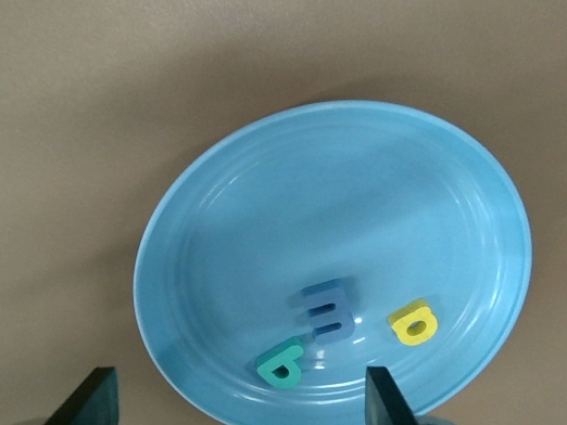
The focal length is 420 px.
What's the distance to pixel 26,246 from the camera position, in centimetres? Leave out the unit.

20.8

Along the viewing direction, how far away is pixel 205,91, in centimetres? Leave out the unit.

18.9

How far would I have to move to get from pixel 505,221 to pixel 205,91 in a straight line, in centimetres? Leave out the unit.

15.6

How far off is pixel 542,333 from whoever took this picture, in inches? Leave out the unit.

10.5

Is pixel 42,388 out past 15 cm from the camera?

yes

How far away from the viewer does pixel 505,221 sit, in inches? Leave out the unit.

8.1

